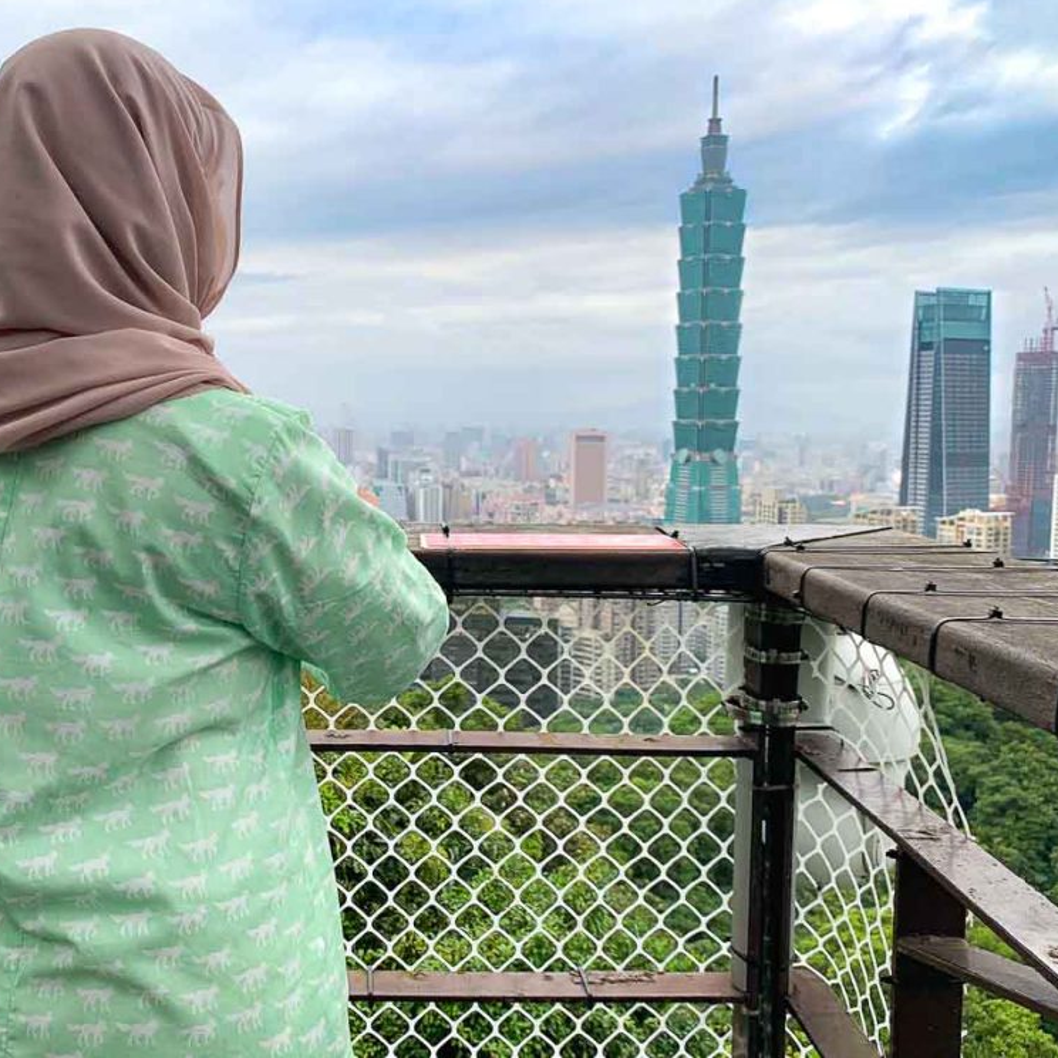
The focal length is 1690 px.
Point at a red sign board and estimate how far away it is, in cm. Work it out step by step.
Location: (548, 543)
Edges: (420, 539), (684, 549)
Size in pixels = sqrt((684 - 420)^2 + (549 - 539)^2) = 264 px
Real size: about 36.5 cm
Depth = focal length * real size / size in pixels = 1690 * 36.5 / 264 = 233.7 cm
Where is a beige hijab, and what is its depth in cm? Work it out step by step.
Location: (81, 246)
Edges: (13, 450), (148, 47)
Size in pixels = sqrt((148 - 13)^2 + (450 - 47)^2) = 425 px
Real size: about 43.9 cm
Depth = focal length * real size / size in pixels = 1690 * 43.9 / 425 = 174.6 cm
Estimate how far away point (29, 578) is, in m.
1.768
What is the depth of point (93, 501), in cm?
175.5
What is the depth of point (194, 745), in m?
1.802
